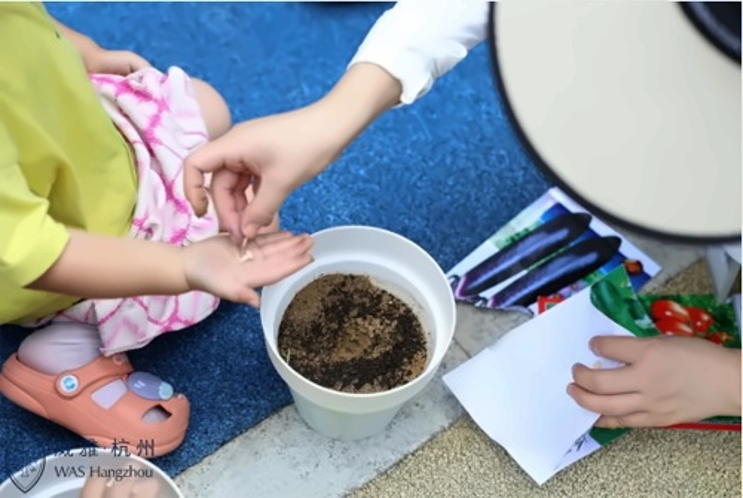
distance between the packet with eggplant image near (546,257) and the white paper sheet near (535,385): 5.4 inches.
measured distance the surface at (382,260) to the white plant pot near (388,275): 0.5 inches.
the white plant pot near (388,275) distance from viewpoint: 46.1 inches.
